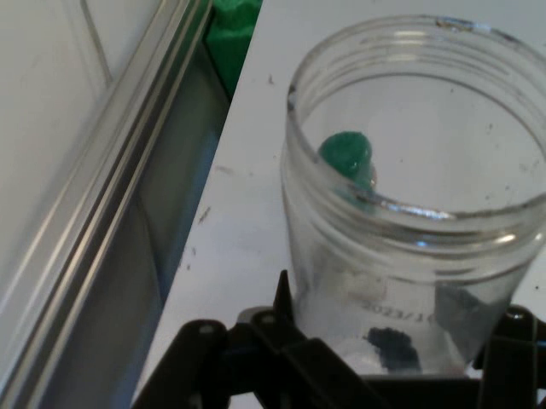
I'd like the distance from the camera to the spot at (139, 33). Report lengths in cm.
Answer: 72.3 centimetres
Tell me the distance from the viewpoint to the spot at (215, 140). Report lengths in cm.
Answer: 99.1 centimetres
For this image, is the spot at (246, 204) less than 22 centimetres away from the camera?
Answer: no
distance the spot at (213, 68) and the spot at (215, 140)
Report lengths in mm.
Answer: 133 millimetres
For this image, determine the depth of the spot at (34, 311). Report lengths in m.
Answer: 0.464 metres
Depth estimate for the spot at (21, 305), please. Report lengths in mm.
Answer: 473 millimetres
